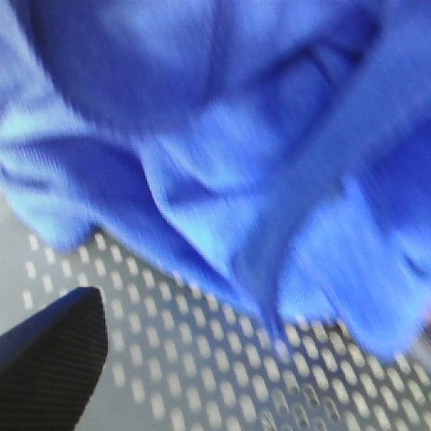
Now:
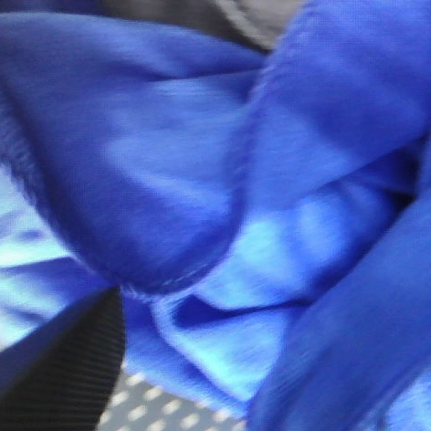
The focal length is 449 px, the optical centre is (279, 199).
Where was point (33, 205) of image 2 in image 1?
[38, 61]
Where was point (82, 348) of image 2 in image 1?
on the gripper
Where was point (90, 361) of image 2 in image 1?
on the gripper
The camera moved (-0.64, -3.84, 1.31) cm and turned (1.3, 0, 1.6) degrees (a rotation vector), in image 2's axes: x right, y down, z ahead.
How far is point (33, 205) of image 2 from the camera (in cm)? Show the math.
Same point in image 1: (38, 61)
Lens distortion: small
Corrected for the turn = (38, 61) rotated by (-1.3, 0, -1.6) degrees = (36, 79)
Parallax in y = 79 − 205 = -126 px
Pixels from centre = 79 − 199 = -120 px
Depth = (focal length × move down − pixels from centre × move ahead) / parallax = (449 × (-3.84) − (-120) × 1.31) / (-126) = (-1724.16 − (-157.2)) / (-126) = -1566.96 / (-126) = 12.4 cm
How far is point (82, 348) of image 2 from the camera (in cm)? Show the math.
Same point in image 1: it moves with the camera, so can't triangulate
Depth by eye ≈ 9.6 cm
